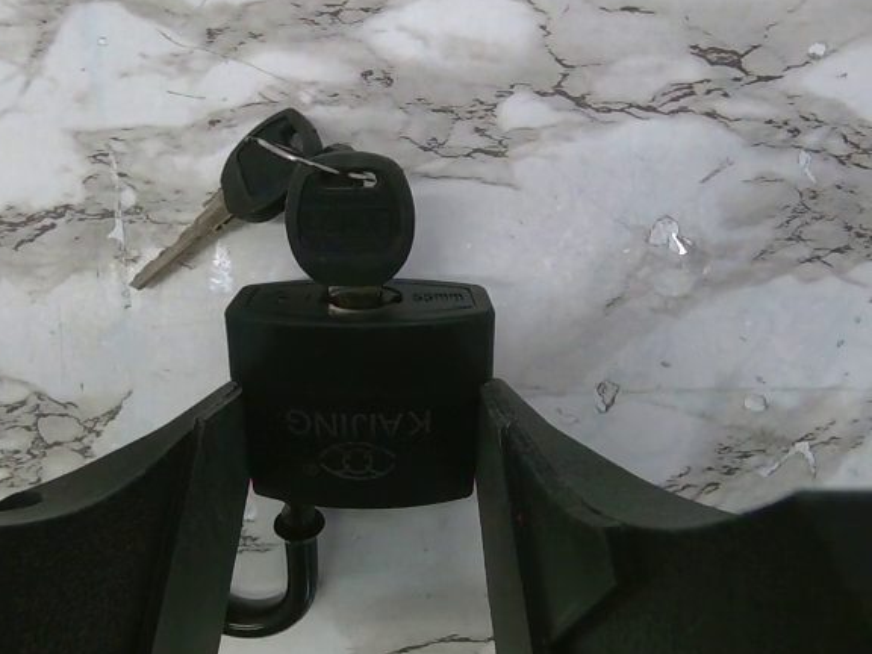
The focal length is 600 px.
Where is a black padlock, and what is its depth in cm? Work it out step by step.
Position in the image: (359, 398)
Endpoints: (243, 396), (478, 393)
Apparent span = √((478 − 243)² + (396 − 393)²) = 235 px
Real span ≈ 5.1 cm
Distance = focal length × real span / apparent span = 600 × 5.1 / 235 = 13.0 cm
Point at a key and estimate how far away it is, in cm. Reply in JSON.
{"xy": [261, 164], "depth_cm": 13.9}
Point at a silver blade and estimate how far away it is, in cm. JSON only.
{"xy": [214, 217], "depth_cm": 15.6}
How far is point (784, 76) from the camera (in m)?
0.152
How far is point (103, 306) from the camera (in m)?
0.160
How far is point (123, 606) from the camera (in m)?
0.071
